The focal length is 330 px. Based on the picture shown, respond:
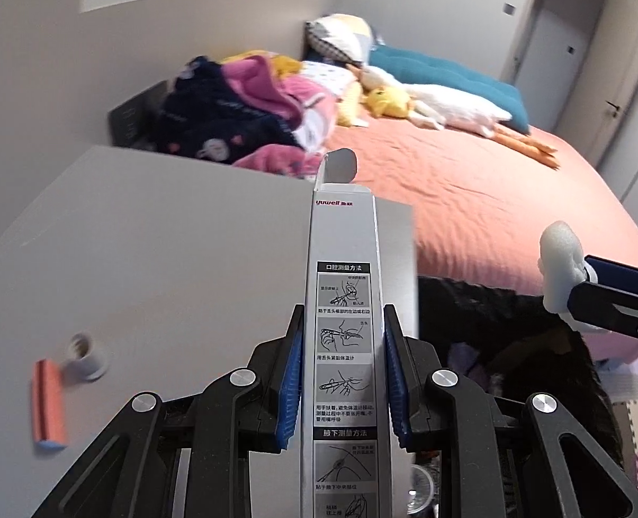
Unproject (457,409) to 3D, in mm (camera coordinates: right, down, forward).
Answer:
(31, 35, 64)

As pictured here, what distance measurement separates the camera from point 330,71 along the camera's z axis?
1.378 meters

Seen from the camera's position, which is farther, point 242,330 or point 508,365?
point 508,365

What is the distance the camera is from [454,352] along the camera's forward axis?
508mm

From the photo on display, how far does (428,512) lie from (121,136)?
79.4 cm

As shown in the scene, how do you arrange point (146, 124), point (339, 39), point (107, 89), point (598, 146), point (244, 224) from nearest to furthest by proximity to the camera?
point (244, 224) → point (107, 89) → point (146, 124) → point (339, 39) → point (598, 146)

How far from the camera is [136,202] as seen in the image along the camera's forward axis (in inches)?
13.16

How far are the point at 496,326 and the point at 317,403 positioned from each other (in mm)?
466

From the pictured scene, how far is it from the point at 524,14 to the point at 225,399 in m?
3.215

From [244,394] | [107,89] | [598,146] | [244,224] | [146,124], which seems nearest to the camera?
[244,394]

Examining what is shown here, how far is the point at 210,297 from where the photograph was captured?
26.8cm

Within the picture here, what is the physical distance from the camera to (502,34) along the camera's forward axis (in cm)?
195.6

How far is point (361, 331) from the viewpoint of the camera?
10.1 cm

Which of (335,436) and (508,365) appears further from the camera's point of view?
(508,365)

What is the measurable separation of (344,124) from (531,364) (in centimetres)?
104.6

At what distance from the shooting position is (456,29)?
2040 mm

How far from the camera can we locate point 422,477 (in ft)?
1.304

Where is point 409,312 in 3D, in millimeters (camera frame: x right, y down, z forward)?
(81, 49, 284)

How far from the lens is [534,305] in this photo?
1.381ft

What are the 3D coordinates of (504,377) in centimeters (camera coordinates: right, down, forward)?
(35.6, 23.8, 53.3)

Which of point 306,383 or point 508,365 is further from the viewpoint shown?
point 508,365

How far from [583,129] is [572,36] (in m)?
1.790

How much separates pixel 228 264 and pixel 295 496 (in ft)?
0.668
